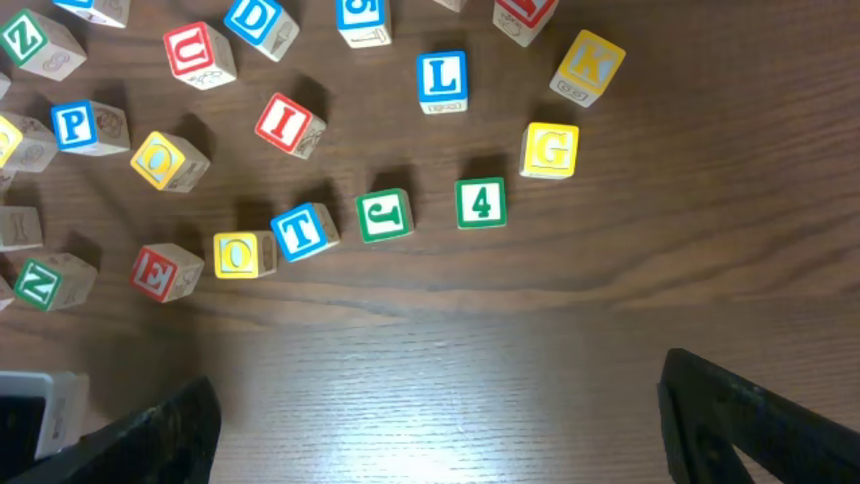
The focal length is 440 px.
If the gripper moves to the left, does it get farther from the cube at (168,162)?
No
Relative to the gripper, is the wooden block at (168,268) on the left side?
Yes
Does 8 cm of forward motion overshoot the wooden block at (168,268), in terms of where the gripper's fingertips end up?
No
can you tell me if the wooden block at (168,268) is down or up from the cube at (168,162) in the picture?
down
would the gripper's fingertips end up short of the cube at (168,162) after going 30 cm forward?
No
